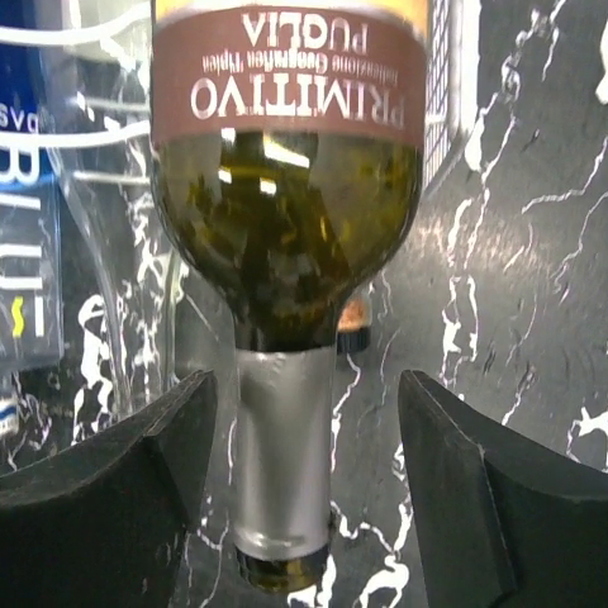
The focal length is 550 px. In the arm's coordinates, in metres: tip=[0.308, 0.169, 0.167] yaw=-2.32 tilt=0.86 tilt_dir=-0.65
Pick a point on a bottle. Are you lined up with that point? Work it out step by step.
Bottle: at (288, 81)
Spot straight below the gripper: (306, 380)
Gap right in the image ≈ 0.000 m
Gap up in the image ≈ 0.067 m
Image right, in the arm's axes = (cos(yaw), sin(yaw)) = (cos(-2.32), sin(-2.32)) = (-0.681, -0.732)
Image up, in the arm's axes = (-sin(yaw), cos(yaw)) = (0.732, -0.681)
Move = gap right × image right + gap up × image up = 0.000 × (-0.681, -0.732) + 0.067 × (0.732, -0.681) = (0.049, -0.046) m
Goal = tip + move = (0.308, 0.169) + (0.049, -0.046) = (0.357, 0.123) m
Length of the move = √(0.049² + (-0.046)²) = 0.067 m
Lined up (within 0.02 m)? 0.067 ≥ 0.02, so no
